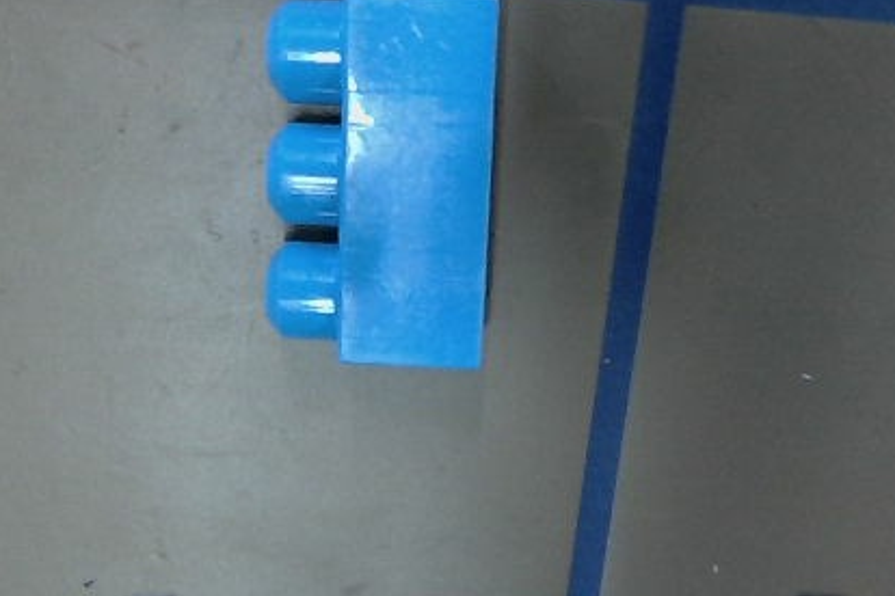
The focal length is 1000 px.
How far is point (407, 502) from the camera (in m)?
0.30
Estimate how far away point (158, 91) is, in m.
0.28
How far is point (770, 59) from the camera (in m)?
0.27
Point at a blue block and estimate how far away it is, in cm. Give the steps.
Position in the image: (396, 175)
Endpoints: (268, 173), (489, 181)
Apparent size = √((489 - 268)² + (181 - 173)²) = 221 px
Real size ≈ 5.7 cm
Distance = focal length × real size / apparent size = 1000 × 5.7 / 221 = 25.8 cm
